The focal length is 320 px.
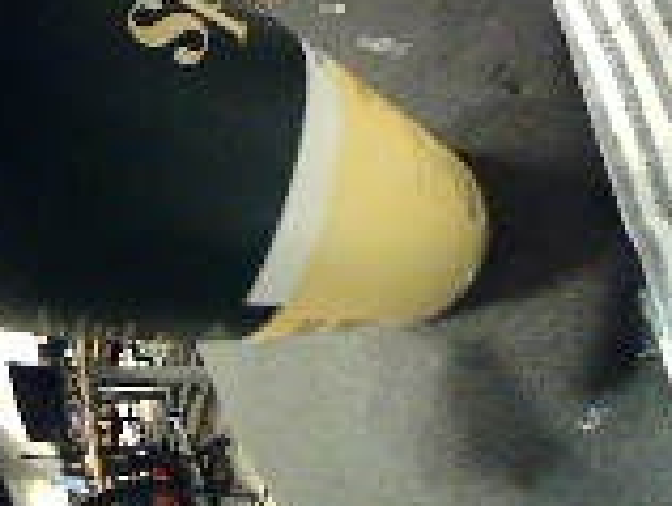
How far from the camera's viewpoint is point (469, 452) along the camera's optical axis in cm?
10.9

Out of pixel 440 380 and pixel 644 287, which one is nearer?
pixel 644 287

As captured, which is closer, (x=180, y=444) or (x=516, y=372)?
(x=516, y=372)

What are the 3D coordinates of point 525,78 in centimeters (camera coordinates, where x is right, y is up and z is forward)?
(7.7, 7.5, 10.7)

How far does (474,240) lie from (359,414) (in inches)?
4.15

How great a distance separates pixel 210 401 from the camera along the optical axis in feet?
6.438

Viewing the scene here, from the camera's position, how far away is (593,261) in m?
0.084

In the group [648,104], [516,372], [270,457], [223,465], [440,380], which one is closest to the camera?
[648,104]

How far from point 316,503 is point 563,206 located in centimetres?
20.9

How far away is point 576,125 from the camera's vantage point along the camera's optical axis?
0.091 m

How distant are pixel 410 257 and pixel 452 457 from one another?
0.095 m

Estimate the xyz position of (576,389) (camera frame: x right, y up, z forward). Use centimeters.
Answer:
(7.8, -4.9, 8.4)

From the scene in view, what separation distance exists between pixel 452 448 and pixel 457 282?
7.2 cm

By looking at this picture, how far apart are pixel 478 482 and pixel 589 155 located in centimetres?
13.6

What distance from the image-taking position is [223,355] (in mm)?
260

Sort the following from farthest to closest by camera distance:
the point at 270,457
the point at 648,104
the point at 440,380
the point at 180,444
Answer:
the point at 180,444, the point at 270,457, the point at 440,380, the point at 648,104

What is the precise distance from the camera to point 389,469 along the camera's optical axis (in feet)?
0.445

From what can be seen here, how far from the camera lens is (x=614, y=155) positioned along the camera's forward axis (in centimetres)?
6.6

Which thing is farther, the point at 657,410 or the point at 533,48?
the point at 533,48

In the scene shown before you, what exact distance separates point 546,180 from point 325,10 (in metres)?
0.248

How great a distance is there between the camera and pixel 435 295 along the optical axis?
3.92 inches

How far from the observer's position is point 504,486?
3.81 inches

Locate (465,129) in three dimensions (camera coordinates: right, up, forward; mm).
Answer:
(56, 55, 126)
